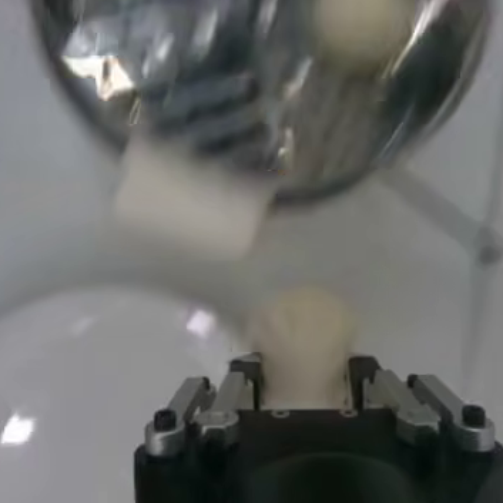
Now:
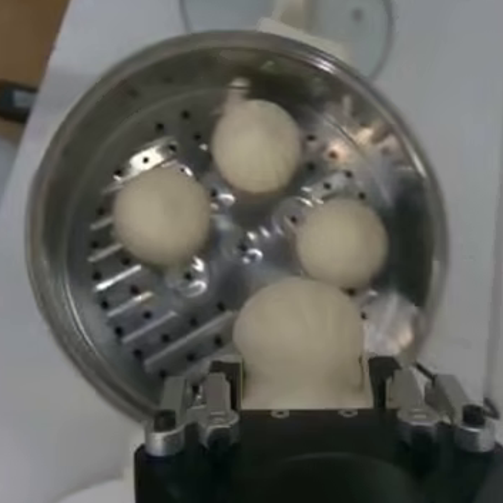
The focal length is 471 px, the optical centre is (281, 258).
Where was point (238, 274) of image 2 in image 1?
[248, 39]
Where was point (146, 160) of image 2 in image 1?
out of view
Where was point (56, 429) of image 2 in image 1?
[22, 241]
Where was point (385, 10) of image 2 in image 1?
out of view
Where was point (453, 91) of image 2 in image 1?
out of view
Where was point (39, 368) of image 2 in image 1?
[2, 172]
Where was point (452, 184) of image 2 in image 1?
hidden
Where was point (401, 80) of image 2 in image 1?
out of view
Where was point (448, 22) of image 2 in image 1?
out of view
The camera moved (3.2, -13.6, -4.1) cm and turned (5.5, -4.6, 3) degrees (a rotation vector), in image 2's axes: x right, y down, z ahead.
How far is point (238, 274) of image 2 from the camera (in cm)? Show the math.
Same point in image 1: (248, 39)
Lens distortion: small
With the camera's turn undone = (248, 39) rotated by (-5.5, 4.6, -3) degrees = (277, 93)
Shift in y = 93 − 274 = -181 px
Pixels from centre = 93 − 258 = -165 px
Depth = (focal length × move down − pixels from centre × move ahead) / shift = (471 × (-13.6) − (-165) × (-4.1)) / (-181) = (-6405.6 − 676.5) / (-181) = -7082.1 / (-181) = 39.1 cm
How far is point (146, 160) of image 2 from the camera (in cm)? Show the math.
Same point in image 1: out of view, so can't triangulate
Depth ≈ 39.6 cm
